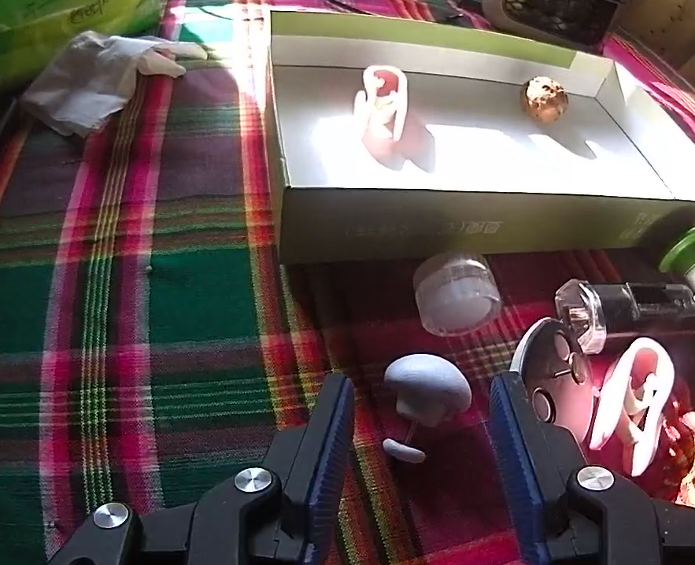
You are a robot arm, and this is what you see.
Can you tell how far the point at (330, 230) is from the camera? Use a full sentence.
From the lens, the point at (330, 230) is about 0.158 meters away.
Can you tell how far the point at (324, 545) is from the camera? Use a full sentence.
From the lens, the point at (324, 545) is about 0.076 meters away.
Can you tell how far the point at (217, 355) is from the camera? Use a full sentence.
From the lens, the point at (217, 355) is about 0.148 meters away.
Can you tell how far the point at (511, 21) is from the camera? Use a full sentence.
From the lens, the point at (511, 21) is about 0.336 meters away.
